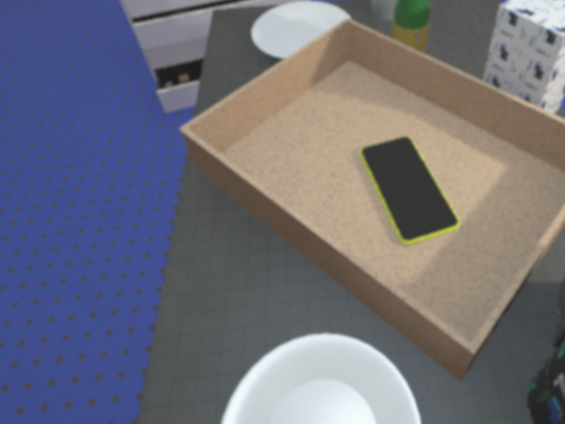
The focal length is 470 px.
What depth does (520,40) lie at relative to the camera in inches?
19.26

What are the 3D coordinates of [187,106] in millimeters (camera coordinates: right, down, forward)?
(-344, -401, 1803)

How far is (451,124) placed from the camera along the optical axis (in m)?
0.613

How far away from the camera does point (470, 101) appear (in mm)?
583

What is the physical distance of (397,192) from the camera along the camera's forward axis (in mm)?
554

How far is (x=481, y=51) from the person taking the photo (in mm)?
697

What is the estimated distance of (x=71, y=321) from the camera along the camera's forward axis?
1.391m

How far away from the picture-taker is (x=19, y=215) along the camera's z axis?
162.7 centimetres

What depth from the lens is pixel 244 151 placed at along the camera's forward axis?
0.638m

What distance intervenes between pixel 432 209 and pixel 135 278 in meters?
1.079

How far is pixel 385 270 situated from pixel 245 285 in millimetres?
150

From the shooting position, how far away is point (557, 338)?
0.427 metres

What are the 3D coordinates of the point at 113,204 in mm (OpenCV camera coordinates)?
(-514, -33, 1598)

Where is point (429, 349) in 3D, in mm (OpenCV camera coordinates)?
(139, 127, 443)
